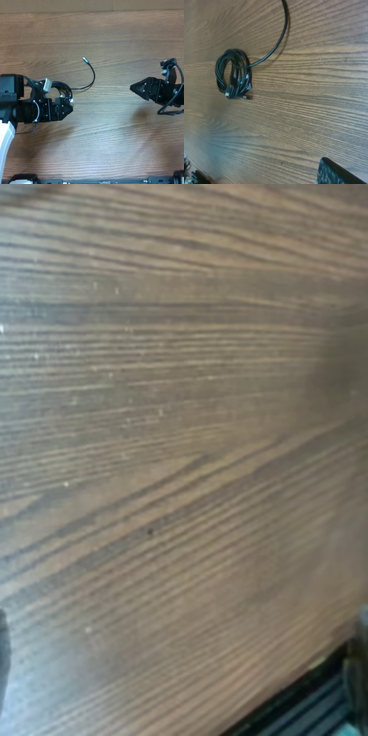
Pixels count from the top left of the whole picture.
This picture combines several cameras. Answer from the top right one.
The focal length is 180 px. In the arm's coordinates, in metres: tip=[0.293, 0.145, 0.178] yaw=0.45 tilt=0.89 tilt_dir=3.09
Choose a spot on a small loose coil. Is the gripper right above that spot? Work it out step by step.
Small loose coil: at (234, 75)
Spot straight below the gripper: (366, 124)
Error right in the picture ≈ -0.252 m
Error up in the picture ≈ 0.074 m
Picture right, in the arm's axes = (cos(yaw), sin(yaw)) = (cos(0.45), sin(0.45)) = (0.900, 0.435)
Picture up, in the arm's axes = (-sin(yaw), cos(yaw)) = (-0.435, 0.900)
Move = error right · picture right + error up · picture up = -0.252 · (0.900, 0.435) + 0.074 · (-0.435, 0.900) = (-0.259, -0.043) m
Goal = tip + move = (0.293, 0.145) + (-0.259, -0.043) = (0.034, 0.102) m
Length of the move = √((-0.259)² + (-0.043)²) = 0.263 m
Lined up (within 0.02 m)? 0.263 ≥ 0.02, so no
